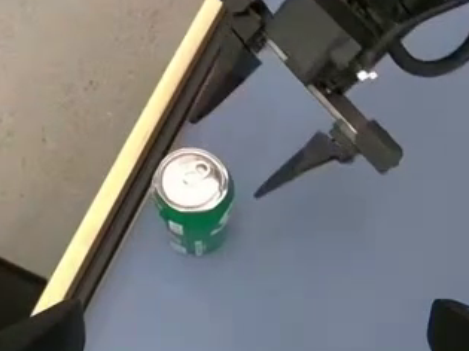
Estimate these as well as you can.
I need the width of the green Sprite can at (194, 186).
Approx. 6.1 cm
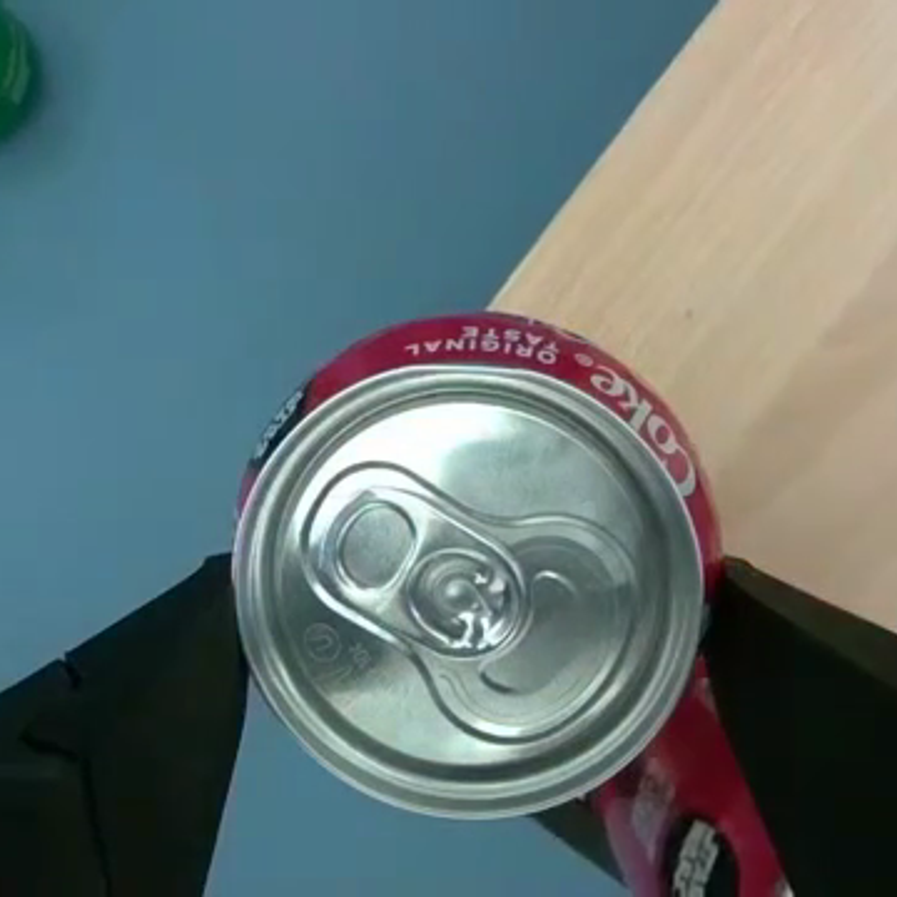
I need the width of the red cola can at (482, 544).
Approx. 5.7 cm
